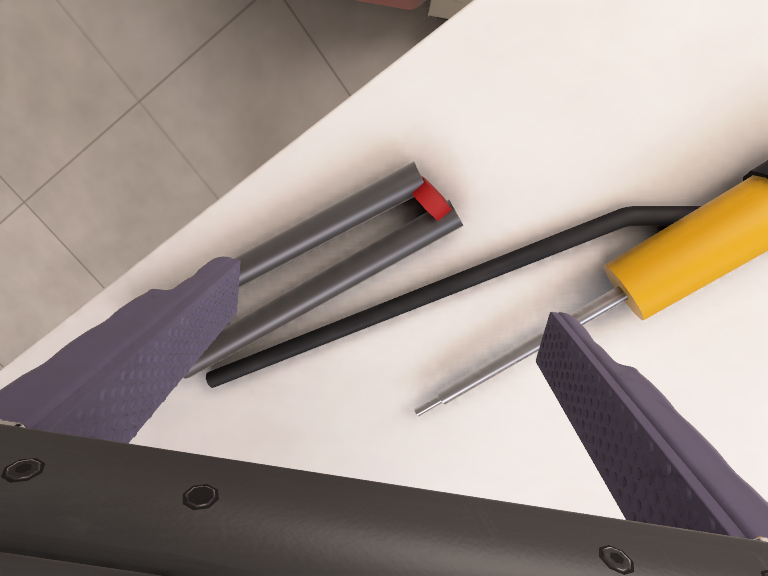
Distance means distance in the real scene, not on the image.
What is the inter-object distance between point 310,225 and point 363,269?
0.040 meters

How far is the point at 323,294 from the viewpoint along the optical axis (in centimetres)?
30.0

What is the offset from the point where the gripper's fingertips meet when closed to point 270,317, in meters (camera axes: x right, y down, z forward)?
(-0.074, 0.008, 0.099)

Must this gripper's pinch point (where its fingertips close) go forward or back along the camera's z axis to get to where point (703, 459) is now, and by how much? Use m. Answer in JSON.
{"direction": "back", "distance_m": 0.091}

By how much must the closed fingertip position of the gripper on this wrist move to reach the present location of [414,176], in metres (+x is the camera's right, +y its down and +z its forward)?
(0.014, -0.072, 0.066)

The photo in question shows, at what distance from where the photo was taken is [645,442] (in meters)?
0.125

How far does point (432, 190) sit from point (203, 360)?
181 mm

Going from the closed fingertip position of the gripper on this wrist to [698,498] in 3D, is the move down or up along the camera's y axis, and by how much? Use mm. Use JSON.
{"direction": "down", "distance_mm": 34}

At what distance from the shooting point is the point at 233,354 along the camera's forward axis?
0.338 metres

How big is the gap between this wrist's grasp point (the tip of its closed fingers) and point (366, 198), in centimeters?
9.5

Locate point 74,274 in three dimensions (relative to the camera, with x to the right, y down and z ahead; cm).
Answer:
(-69.5, -3.0, 111.1)

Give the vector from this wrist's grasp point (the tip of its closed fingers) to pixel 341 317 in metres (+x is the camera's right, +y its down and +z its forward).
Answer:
(-0.031, 0.009, 0.119)

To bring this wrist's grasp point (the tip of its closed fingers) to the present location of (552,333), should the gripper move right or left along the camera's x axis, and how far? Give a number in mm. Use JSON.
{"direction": "right", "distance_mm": 65}

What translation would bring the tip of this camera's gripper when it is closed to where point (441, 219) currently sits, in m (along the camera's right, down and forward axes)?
(0.029, -0.049, 0.074)

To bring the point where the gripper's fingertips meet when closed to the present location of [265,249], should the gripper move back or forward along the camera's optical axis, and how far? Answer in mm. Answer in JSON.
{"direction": "forward", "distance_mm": 86}

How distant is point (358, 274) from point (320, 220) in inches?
1.52

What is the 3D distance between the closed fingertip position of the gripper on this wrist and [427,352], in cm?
13.2

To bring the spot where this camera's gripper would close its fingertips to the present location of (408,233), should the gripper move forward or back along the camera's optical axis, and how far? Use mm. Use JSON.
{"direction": "forward", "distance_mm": 78}

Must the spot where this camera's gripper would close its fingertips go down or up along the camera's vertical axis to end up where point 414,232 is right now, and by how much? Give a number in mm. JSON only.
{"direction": "up", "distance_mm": 42}

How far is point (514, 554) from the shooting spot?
67mm
